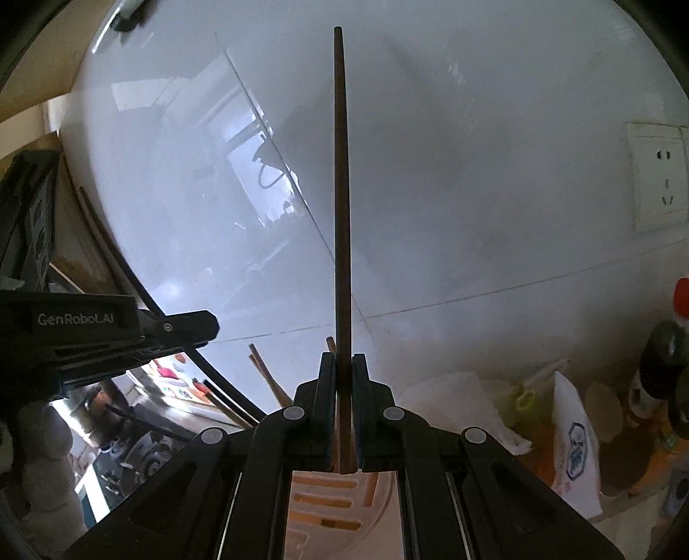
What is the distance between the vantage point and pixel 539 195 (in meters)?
0.127

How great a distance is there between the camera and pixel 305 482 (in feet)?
0.476

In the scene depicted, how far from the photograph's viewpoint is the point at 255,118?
14.9cm

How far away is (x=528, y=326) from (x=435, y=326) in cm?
8.0

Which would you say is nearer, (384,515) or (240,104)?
(384,515)

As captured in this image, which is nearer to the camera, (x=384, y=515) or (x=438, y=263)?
(x=384, y=515)

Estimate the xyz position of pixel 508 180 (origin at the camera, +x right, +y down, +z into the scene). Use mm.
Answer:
(98, -70, 130)

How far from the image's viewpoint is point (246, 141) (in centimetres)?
16.1

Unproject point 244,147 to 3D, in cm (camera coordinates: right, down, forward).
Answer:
(-7.6, -10.8, 16.4)

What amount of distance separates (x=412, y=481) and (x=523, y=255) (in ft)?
0.535

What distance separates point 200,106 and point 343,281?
0.629ft

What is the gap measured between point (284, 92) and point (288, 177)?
63 millimetres

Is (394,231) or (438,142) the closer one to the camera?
(438,142)

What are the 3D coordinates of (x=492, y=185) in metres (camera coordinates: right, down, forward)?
(0.089, -0.067, 0.136)

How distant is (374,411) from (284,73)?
195 millimetres

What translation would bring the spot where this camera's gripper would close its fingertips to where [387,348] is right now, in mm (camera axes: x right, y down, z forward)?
(34, 11, 104)

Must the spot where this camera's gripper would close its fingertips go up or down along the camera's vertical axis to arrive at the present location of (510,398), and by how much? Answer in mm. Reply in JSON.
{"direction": "down", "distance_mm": 47}

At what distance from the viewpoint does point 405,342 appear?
0.223 m

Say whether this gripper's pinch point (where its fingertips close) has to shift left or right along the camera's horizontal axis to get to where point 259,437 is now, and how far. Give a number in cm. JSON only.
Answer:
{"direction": "left", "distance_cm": 2.5}

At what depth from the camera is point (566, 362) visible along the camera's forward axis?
0.182m

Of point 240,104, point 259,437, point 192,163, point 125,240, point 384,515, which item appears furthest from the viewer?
point 125,240

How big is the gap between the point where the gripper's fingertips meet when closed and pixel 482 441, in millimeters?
78

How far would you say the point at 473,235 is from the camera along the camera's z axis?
0.157 meters

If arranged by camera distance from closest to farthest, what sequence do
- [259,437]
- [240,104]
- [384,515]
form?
[259,437] < [384,515] < [240,104]

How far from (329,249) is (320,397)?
12.8 centimetres

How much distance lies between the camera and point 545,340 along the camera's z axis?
0.588 feet

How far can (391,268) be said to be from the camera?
18.9 centimetres
